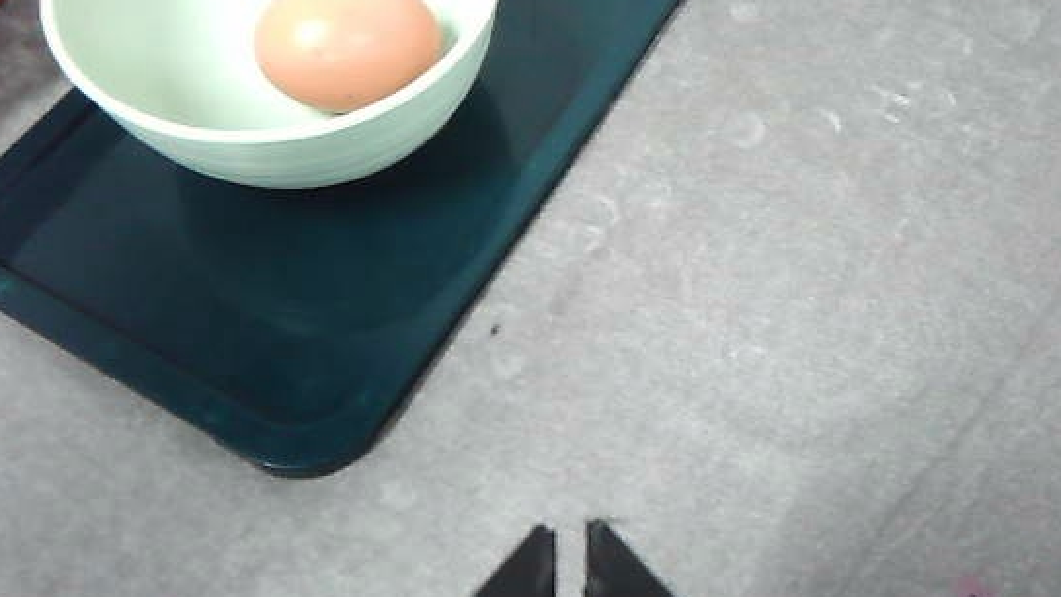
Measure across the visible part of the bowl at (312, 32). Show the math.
Real size ≈ 12.1 cm
Opposite edges: (45, 32), (490, 32)
Size in the image = 490 − 45 = 445 px
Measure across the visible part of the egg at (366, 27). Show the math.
Real size ≈ 5.5 cm
Opposite edges: (267, 77), (423, 0)
Size in the image = √((423 − 267)² + (77 − 0)²) = 174 px
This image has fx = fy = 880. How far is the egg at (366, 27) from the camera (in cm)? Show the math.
Distance from the camera = focal length × real size / size in the image = 880 × 5.5 / 174 = 27.8 cm
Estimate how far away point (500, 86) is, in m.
0.316
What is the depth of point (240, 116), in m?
0.297
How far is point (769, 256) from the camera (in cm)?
29.1
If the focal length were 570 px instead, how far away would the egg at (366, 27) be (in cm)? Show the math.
Distance from the camera = focal length × real size / size in the image = 570 × 5.5 / 174 = 18.0 cm
